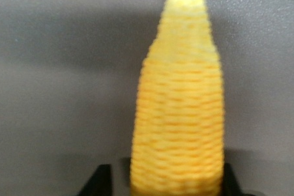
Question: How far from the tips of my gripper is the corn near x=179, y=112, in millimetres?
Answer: 71

